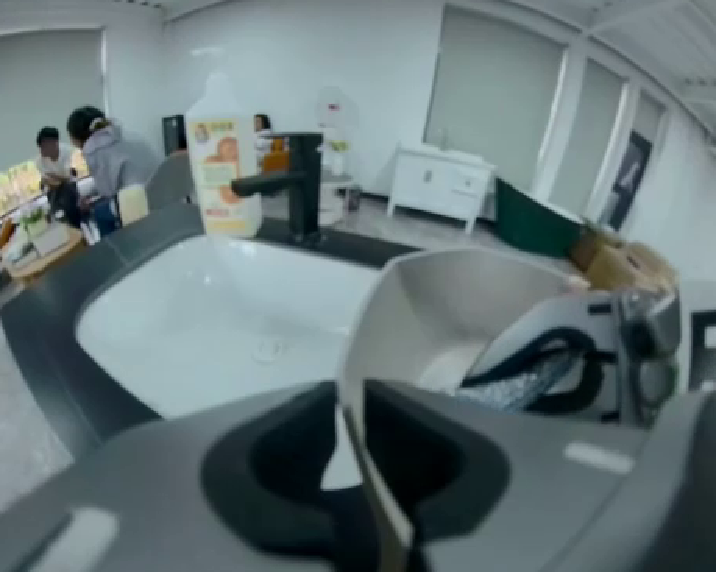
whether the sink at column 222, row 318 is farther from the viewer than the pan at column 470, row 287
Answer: Yes.
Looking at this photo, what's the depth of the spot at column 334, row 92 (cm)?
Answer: 209.1 cm.
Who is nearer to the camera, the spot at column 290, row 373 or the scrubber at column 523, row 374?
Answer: The scrubber at column 523, row 374.
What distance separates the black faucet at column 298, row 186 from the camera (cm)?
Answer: 33.7 cm.
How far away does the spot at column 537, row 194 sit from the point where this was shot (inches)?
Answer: 94.2 in.
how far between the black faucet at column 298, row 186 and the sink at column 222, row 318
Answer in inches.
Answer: 10.7 in.
